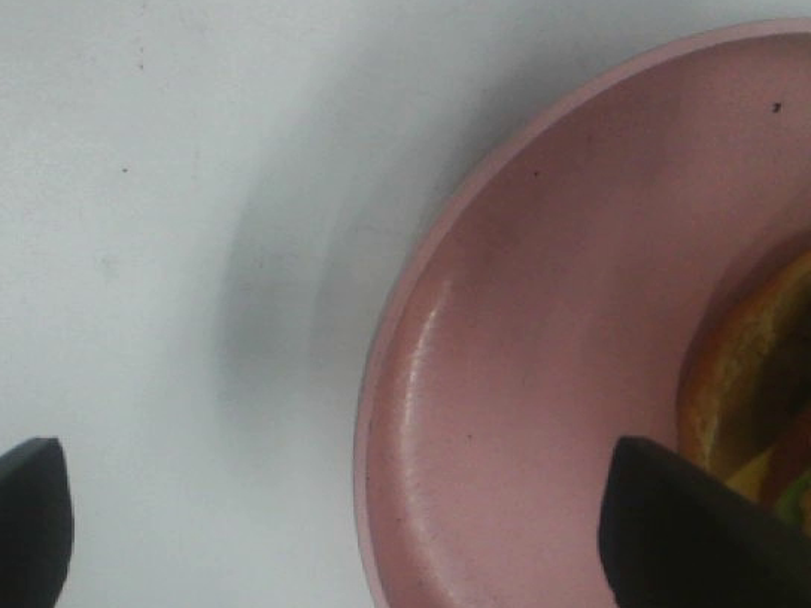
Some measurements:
Sighting down the gripper, is the plate seen at 528,344 within 30 mm of that line? Answer in JSON.

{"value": false}

Which way, and how far, should the hand shift sideways to be centered on the burger seen at 752,374? Give it in mm. A rough figure will do. Answer in JSON. Use signs: + is right.

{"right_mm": 104}

how far forward along the gripper's pointing direction is the burger seen at 752,374 relative to the finger tips
Give it in mm. A rough figure will do. Answer in JSON.

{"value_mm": 63}

Suppose you drive the end effector forward by 40 mm. Would you still come up short of the plate seen at 528,344? Answer in JSON.

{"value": true}

